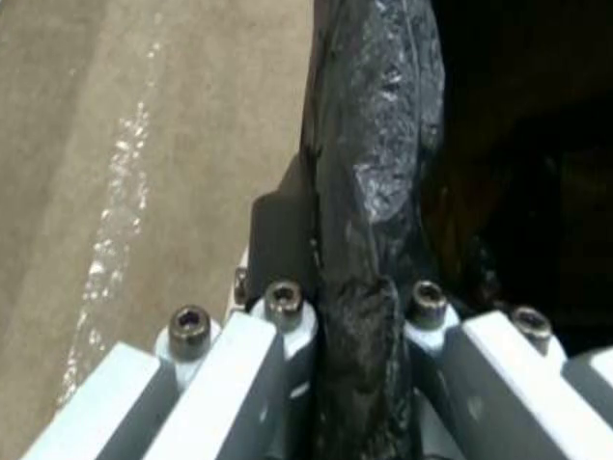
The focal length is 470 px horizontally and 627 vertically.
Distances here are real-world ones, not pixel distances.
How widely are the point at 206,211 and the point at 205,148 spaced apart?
2.83 inches

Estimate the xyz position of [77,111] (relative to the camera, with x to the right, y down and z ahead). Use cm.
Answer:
(-30.3, -11.8, 60.1)

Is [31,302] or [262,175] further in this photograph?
[262,175]

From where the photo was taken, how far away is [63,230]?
542 mm

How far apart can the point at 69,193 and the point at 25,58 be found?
0.594 feet

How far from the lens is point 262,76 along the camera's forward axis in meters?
0.68

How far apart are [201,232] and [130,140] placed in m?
0.14

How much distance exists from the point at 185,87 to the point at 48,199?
0.21 m

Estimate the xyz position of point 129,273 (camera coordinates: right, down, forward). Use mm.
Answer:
(-205, 38, 540)

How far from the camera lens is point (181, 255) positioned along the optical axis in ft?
1.83

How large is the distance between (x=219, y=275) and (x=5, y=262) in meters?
0.24

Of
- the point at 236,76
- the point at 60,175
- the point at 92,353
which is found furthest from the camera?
the point at 236,76

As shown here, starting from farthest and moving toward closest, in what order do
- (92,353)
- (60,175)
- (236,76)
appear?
(236,76)
(60,175)
(92,353)

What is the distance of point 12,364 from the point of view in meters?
0.48

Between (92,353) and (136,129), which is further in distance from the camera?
(136,129)

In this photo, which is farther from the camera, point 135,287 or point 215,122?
point 215,122

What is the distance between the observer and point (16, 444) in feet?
1.51

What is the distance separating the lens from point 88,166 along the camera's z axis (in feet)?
1.89

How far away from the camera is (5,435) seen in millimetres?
459

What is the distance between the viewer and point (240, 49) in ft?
2.25

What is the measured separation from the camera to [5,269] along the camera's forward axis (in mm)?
513

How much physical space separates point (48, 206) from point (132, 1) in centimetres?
27.7

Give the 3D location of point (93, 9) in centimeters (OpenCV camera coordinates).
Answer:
(-31.5, -24.5, 66.5)
